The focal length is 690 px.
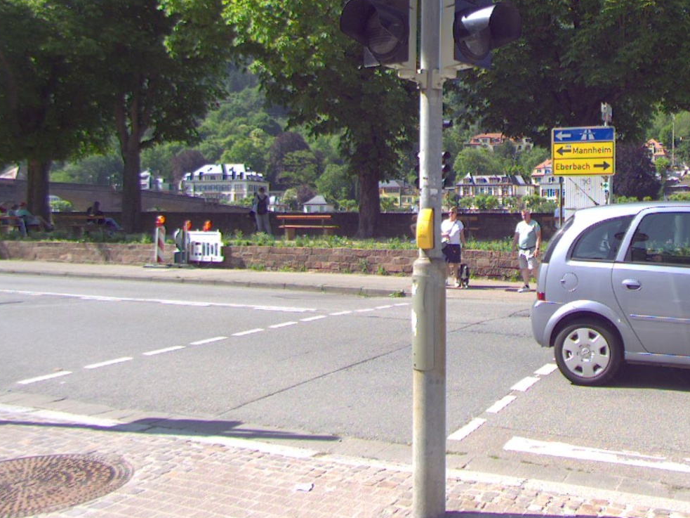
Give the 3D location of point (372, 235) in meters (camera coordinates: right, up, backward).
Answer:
(0.90, 0.71, -22.22)

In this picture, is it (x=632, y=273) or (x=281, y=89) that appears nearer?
(x=632, y=273)

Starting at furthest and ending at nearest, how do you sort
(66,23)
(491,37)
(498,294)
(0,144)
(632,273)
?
(0,144), (66,23), (498,294), (632,273), (491,37)

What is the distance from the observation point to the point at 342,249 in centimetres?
1917

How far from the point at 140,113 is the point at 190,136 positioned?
8.74ft

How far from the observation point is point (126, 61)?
27941 millimetres

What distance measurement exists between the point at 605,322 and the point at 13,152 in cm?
3124

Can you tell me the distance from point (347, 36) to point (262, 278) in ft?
45.6

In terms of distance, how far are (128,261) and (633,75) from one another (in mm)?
17000

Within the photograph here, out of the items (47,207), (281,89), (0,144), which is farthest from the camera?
(47,207)

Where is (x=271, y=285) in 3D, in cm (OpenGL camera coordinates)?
(-157, -55, -1624)

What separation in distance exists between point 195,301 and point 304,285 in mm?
4127

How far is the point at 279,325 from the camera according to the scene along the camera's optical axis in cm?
947

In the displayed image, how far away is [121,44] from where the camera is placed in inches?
1204

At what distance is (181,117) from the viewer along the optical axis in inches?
1243

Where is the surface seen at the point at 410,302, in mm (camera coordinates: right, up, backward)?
(1152, -725, -12052)

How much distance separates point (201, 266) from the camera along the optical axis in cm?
2012

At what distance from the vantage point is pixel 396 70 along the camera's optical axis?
3.24 meters

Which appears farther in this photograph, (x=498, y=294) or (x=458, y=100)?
(x=458, y=100)

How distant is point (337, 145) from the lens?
2476cm

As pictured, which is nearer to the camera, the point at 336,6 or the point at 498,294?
the point at 336,6

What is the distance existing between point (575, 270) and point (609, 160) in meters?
10.1

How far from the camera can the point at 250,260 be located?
815 inches
